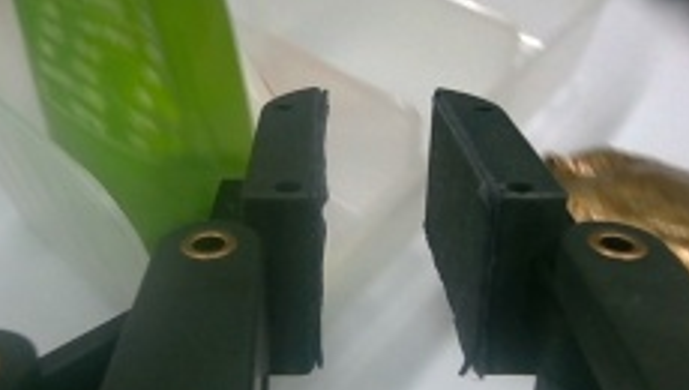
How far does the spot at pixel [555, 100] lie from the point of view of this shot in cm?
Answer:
Around 28.3cm
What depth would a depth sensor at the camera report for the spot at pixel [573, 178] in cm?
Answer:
Around 21.6cm
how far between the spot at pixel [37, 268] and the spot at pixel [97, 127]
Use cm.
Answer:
Around 10.7cm
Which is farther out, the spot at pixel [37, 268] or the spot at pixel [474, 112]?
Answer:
The spot at pixel [37, 268]
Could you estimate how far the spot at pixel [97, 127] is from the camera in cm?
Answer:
Around 13.8cm
